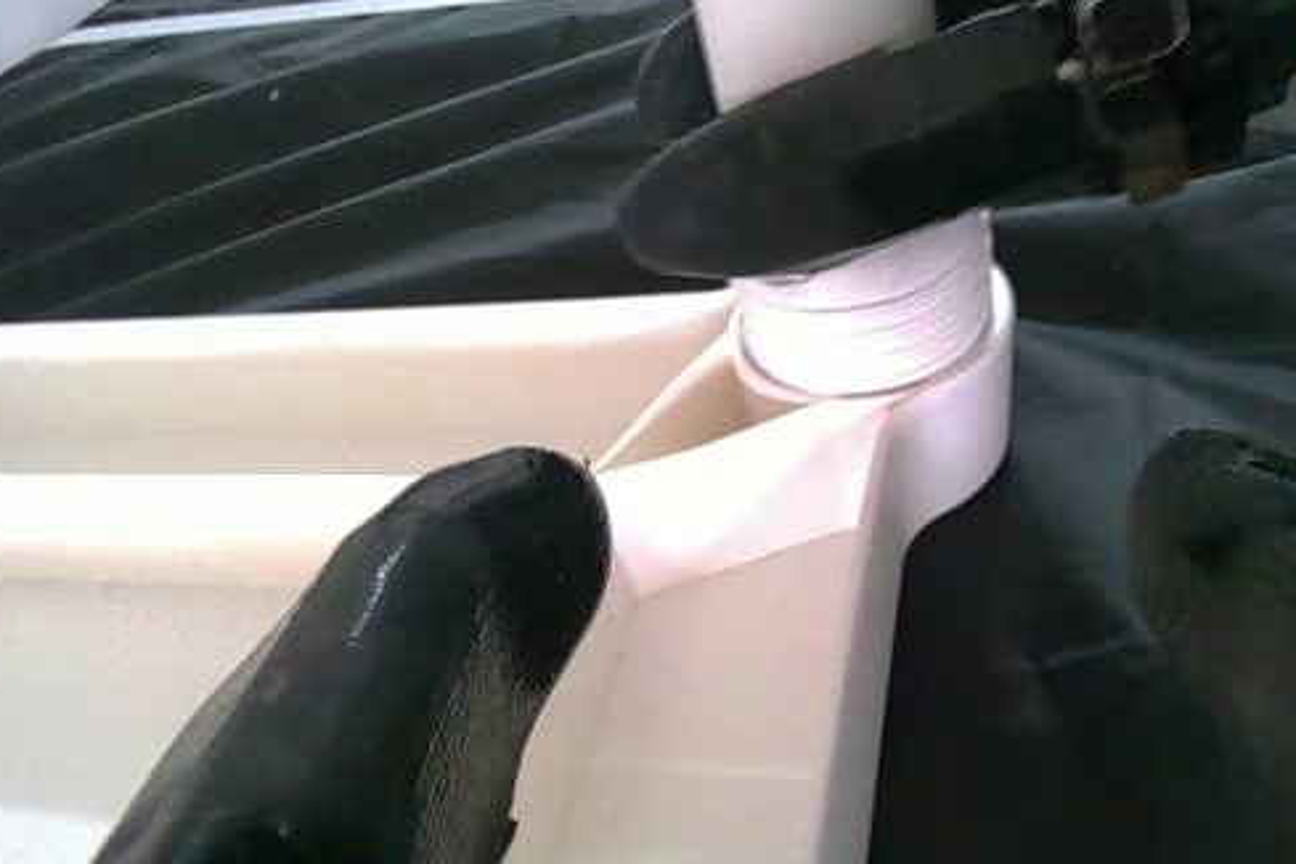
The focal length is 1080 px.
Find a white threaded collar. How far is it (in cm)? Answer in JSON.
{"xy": [870, 319], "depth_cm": 21.0}
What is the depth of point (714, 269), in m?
0.17
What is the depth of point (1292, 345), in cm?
30.1
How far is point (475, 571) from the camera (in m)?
0.08
